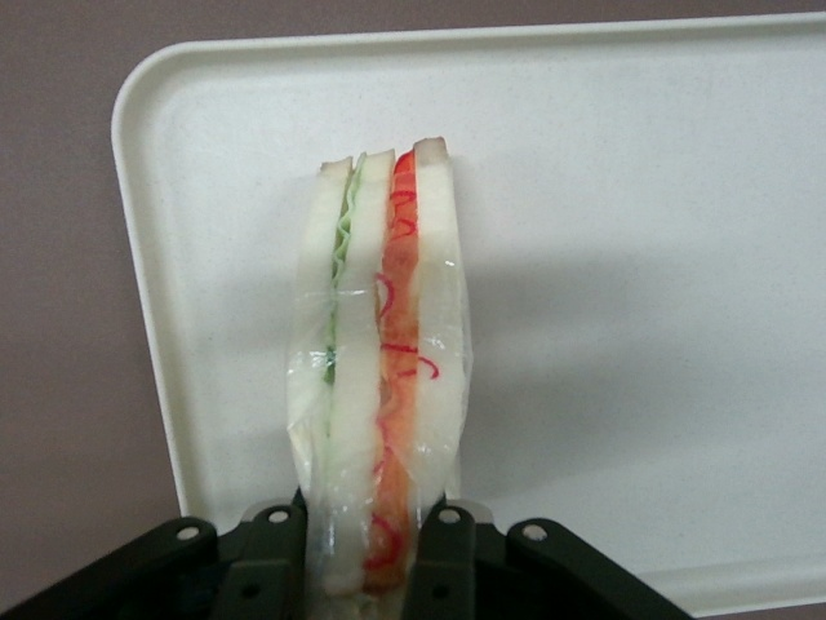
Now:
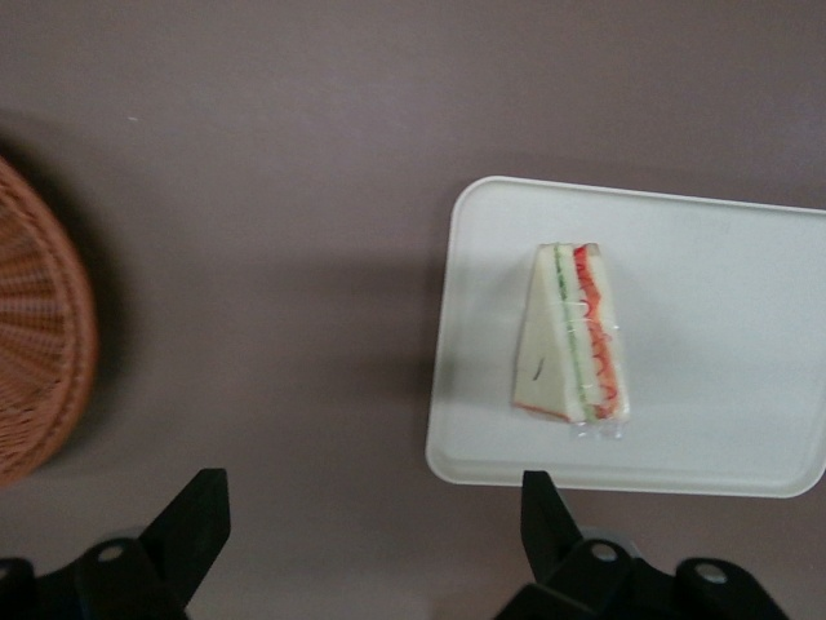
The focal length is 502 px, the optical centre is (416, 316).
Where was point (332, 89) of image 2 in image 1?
out of view
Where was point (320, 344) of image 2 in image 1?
out of view
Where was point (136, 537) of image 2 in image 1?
on the gripper
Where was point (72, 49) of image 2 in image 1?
out of view
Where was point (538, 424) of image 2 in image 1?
hidden
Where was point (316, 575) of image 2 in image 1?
out of view
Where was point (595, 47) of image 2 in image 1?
out of view
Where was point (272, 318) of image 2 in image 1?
out of view
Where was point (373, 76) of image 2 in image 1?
out of view
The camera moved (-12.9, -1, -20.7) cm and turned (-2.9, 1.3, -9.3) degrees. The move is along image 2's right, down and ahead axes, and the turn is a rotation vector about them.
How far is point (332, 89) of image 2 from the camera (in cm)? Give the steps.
Same point in image 1: out of view, so can't triangulate
Depth by eye ≈ 36.4 cm
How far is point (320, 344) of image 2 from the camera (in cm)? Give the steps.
Same point in image 1: out of view, so can't triangulate
Depth by eye ≈ 41.5 cm
